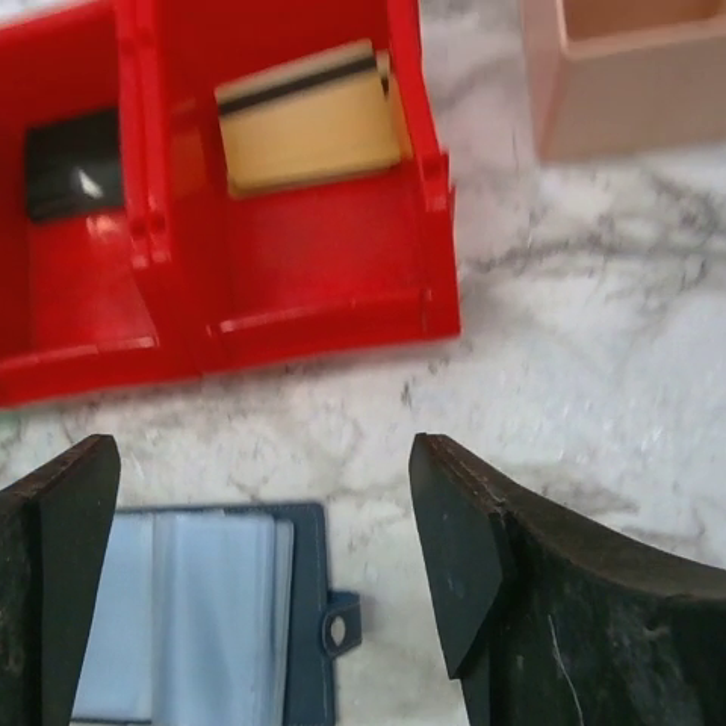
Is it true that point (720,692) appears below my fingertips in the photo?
yes
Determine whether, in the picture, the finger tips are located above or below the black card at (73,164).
below
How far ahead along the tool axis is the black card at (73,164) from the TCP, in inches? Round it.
roughly 10 inches
